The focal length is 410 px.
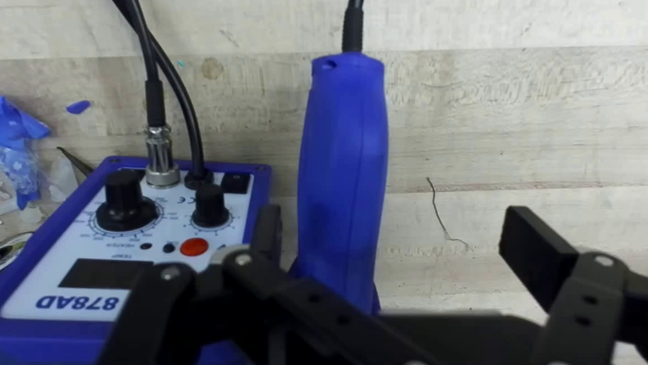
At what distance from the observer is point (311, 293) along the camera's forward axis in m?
0.093

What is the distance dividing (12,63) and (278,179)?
162 mm

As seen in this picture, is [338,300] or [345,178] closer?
[338,300]

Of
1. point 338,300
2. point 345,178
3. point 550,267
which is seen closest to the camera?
point 338,300

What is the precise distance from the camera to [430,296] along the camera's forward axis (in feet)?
1.064

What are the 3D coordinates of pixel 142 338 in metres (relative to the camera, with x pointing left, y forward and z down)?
(0.037, 0.085, 0.032)

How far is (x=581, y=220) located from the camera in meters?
0.296

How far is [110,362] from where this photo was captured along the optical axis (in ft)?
0.257

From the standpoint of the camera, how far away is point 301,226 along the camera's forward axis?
0.182m

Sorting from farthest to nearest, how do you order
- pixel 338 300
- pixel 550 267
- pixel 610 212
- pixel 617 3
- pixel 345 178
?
1. pixel 610 212
2. pixel 617 3
3. pixel 345 178
4. pixel 550 267
5. pixel 338 300

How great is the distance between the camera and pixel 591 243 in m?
0.307

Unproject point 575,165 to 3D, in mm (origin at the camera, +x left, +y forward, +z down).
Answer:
(-165, 275, -12)

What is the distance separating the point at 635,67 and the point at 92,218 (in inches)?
12.15

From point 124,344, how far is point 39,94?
0.210 metres

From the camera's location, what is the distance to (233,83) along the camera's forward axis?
0.235m

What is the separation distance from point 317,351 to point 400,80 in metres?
0.189

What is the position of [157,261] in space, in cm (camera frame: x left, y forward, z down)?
(7.0, 17.3, 3.3)

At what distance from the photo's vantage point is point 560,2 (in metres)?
0.225

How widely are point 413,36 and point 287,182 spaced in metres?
0.116

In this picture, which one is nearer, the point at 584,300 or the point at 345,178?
the point at 584,300

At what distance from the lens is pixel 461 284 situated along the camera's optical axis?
32.1 centimetres

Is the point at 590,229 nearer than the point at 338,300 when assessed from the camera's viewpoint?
No

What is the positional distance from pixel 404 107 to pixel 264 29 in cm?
9.3
